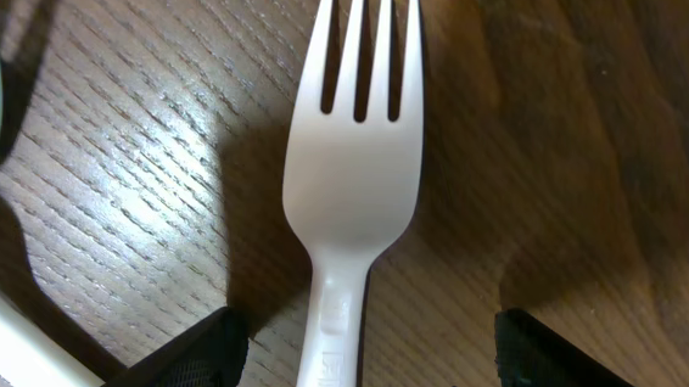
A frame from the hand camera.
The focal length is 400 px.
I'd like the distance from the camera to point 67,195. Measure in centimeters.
~8.6cm
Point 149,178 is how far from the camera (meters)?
~0.085m
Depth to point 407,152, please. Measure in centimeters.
~8.0cm
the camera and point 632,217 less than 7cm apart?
No
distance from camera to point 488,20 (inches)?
~3.0in
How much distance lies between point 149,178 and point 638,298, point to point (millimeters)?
~125mm
